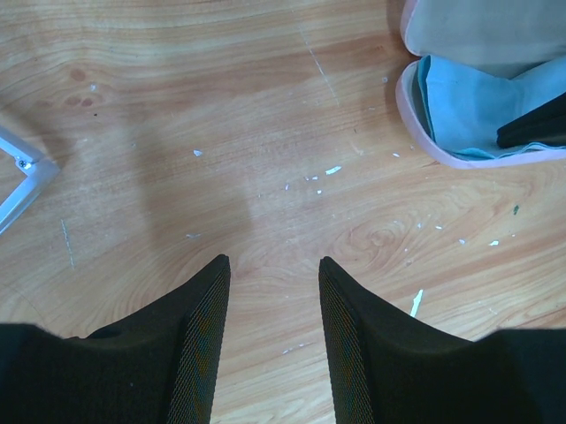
camera-to-case at column 458, row 53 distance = 20.2 cm.
depth to the spot at column 256, row 193 = 19.1 cm.
estimated 3D distance, the spot at column 40, row 239 to the case at column 458, row 53 = 22.4 cm.
the spot at column 478, row 230 camera distance = 24.1 cm.
3D distance between the spot at column 478, row 230 and the spot at column 50, row 364 = 25.0 cm.
the spot at column 105, row 240 observed depth = 17.3 cm.
d_depth(the spot at column 359, row 291, the spot at column 50, row 364) = 7.0 cm.
distance from the spot at column 256, row 193 to the spot at column 49, row 397 = 15.7 cm.
